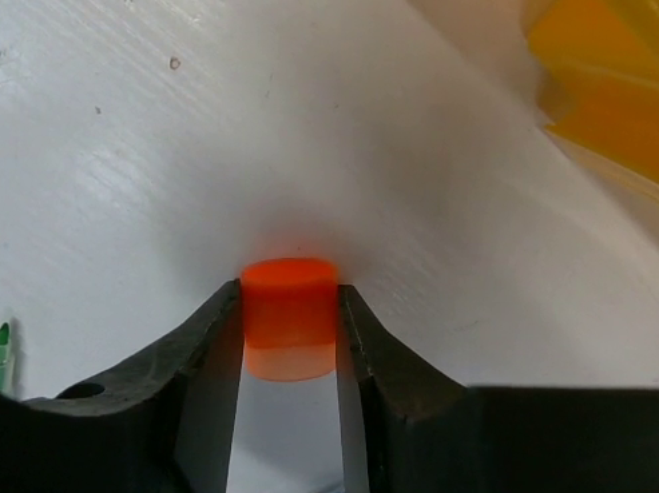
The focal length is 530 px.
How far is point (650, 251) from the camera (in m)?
0.148
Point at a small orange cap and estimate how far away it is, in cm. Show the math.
Location: (288, 293)
Edges: (289, 258), (289, 381)
Size in the image = 381 − 258 = 123 px
Real size ≈ 3.3 cm
Distance = focal length × real size / size in the image = 530 × 3.3 / 123 = 14.2 cm
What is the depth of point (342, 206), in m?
0.140
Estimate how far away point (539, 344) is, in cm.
16.1
